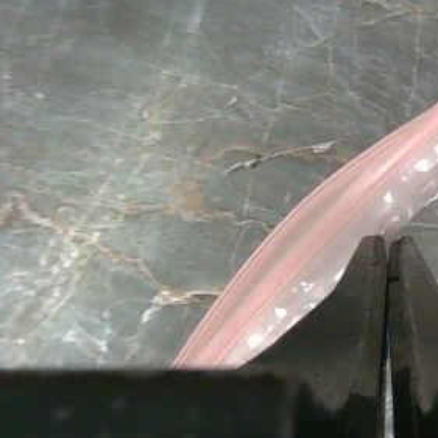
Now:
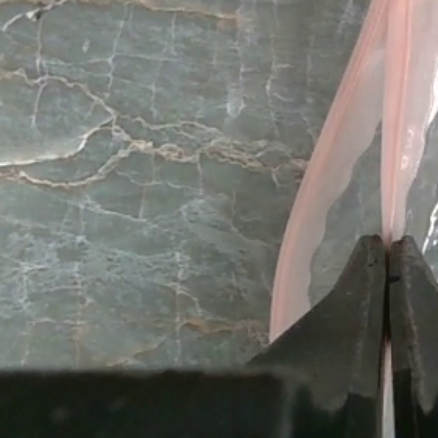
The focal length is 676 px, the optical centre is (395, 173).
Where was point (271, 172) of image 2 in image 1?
hidden
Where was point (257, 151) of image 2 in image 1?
hidden
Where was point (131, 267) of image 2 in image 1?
hidden
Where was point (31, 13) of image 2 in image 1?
[249, 162]
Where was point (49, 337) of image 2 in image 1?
out of view
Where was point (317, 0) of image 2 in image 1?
out of view
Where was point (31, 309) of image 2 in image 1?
hidden
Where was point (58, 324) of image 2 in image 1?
out of view
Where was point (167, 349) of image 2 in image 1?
out of view
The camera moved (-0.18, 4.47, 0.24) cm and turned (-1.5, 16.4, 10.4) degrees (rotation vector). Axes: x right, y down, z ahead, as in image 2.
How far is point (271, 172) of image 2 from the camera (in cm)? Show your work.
In image 1: hidden, so can't triangulate
Depth by eye ≈ 19.0 cm
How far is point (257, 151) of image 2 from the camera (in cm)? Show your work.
In image 1: hidden, so can't triangulate
Depth by eye ≈ 18.8 cm
